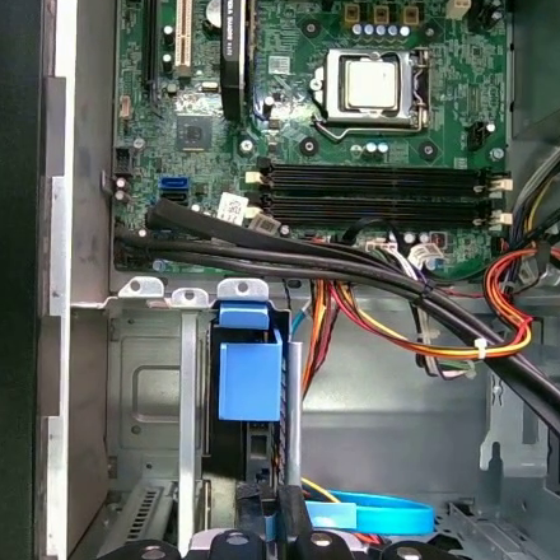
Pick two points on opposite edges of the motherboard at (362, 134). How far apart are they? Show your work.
Physical size ~ 24.5 cm
Endpoints: (116, 134), (505, 134)
Size in pixels = 505 - 116 = 389 px
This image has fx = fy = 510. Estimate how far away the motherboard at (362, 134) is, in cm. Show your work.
Distance = focal length * physical size / size in pixels = 510 * 24.5 / 389 = 32.1 cm
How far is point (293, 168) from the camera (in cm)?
30.6
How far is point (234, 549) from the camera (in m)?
0.105
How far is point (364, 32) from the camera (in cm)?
31.3
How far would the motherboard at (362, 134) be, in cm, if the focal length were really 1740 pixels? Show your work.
Distance = focal length * physical size / size in pixels = 1740 * 24.5 / 389 = 109.6 cm
